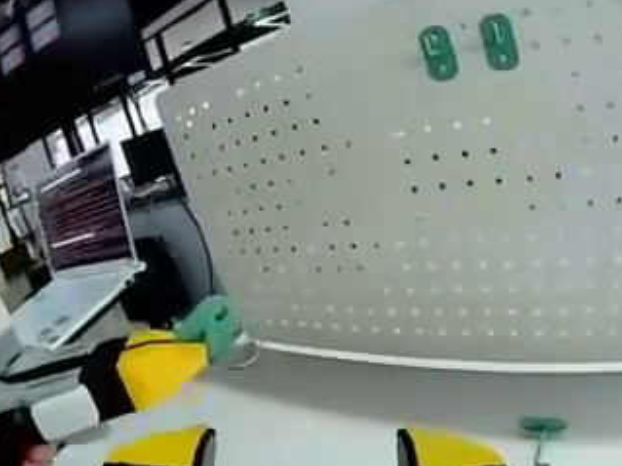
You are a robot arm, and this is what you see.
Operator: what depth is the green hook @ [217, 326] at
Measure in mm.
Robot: 204
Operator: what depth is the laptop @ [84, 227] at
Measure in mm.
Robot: 759
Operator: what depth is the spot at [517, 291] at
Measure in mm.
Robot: 344
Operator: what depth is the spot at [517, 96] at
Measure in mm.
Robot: 277
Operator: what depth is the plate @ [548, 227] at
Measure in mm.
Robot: 306
